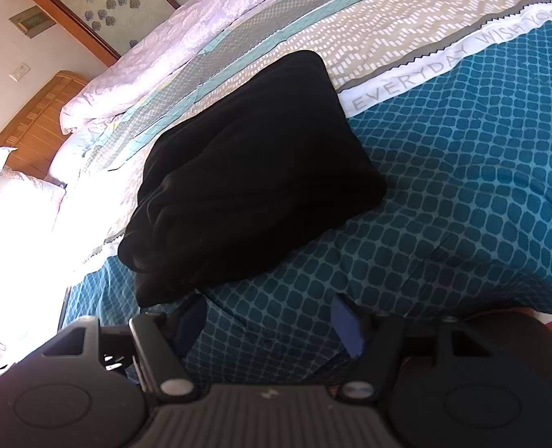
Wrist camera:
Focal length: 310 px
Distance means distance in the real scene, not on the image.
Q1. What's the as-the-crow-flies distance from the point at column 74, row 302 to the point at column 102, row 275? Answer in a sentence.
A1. The distance separating the point at column 74, row 302 and the point at column 102, row 275 is roughly 9.2 centimetres.

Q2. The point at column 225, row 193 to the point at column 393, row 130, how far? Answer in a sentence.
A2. distance from the point at column 225, row 193 to the point at column 393, row 130 is roughly 13.7 centimetres

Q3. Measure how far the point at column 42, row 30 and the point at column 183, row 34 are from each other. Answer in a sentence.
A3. From the point at column 42, row 30 to the point at column 183, row 34 it is 160.4 centimetres.

